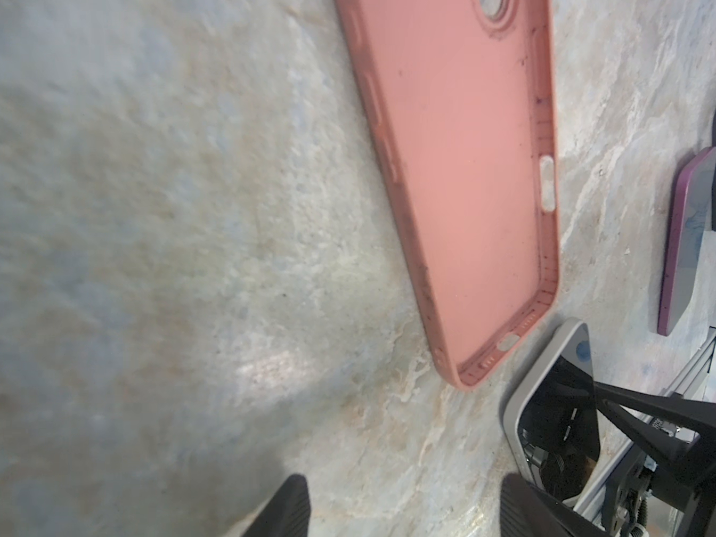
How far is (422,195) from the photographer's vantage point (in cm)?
11.0

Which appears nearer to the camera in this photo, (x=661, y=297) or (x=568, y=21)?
(x=568, y=21)

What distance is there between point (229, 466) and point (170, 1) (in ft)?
0.309

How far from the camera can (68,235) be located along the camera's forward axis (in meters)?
0.070

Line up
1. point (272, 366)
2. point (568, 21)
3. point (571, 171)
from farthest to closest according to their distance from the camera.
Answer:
point (571, 171)
point (568, 21)
point (272, 366)

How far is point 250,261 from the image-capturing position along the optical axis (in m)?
0.087

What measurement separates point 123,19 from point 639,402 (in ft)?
0.837

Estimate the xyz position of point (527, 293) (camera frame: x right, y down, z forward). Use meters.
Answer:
(0.078, 0.011, 0.154)

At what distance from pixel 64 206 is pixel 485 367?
13.1 centimetres

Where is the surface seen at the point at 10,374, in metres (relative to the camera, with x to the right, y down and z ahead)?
(-0.059, 0.017, 0.069)

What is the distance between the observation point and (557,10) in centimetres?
13.5

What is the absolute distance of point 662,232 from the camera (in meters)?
0.252

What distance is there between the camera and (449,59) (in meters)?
0.107

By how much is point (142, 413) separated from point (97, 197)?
0.136ft

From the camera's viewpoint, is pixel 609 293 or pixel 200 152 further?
pixel 609 293

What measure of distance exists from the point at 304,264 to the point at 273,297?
0.43 inches

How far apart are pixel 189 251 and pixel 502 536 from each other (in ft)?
0.320

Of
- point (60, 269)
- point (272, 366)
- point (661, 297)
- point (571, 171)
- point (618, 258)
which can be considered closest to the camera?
point (60, 269)

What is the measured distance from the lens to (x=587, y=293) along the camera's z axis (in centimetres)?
19.4

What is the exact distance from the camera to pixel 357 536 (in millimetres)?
122

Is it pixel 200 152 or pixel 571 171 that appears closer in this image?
pixel 200 152

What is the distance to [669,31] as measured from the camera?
0.644 feet

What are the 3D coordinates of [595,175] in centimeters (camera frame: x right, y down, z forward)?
(12.5, -4.6, 17.5)
